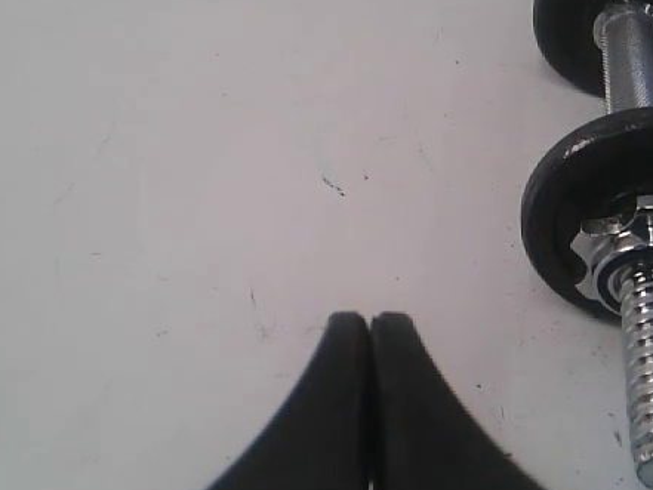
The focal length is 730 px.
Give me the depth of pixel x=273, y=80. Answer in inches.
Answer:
14in
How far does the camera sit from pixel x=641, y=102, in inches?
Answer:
11in
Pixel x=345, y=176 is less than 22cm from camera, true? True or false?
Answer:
False
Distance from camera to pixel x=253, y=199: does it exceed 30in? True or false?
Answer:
False
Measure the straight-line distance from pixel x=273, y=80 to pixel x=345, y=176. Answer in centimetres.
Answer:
7cm
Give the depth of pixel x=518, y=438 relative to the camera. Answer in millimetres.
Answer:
250mm
